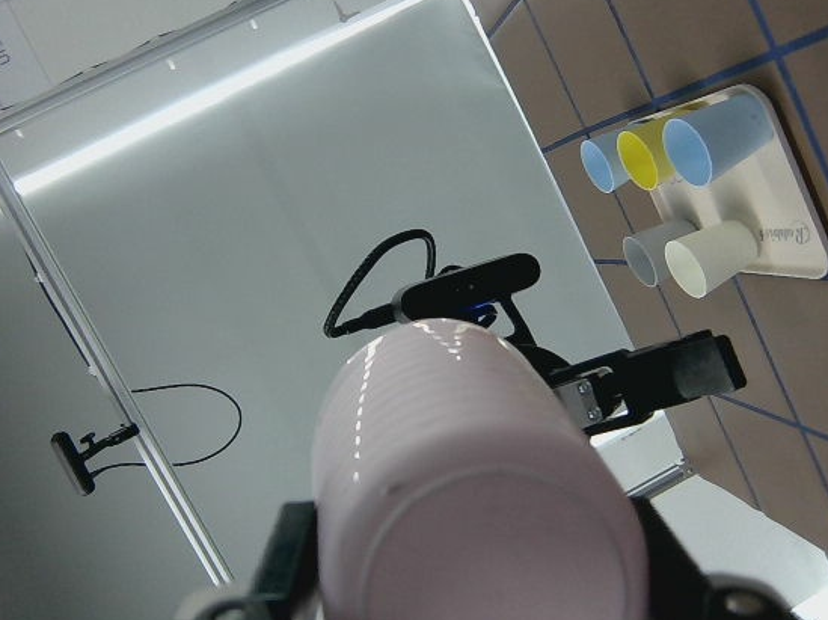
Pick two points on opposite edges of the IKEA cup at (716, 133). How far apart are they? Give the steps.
Physical size ≈ 6.6 cm
Edge pixels: (703, 107), (733, 166)
Size in the image = √((733 - 703)² + (166 - 107)²) = 66 px
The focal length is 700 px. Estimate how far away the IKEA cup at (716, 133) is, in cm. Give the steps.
Distance from the camera = focal length · physical size / size in the image = 700 · 6.6 / 66 = 70.0 cm
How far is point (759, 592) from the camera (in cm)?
10.9
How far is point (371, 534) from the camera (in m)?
0.117
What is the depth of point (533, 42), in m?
1.147
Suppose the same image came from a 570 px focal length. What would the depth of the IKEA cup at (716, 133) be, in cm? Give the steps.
Distance from the camera = focal length · physical size / size in the image = 570 · 6.6 / 66 = 57.0 cm
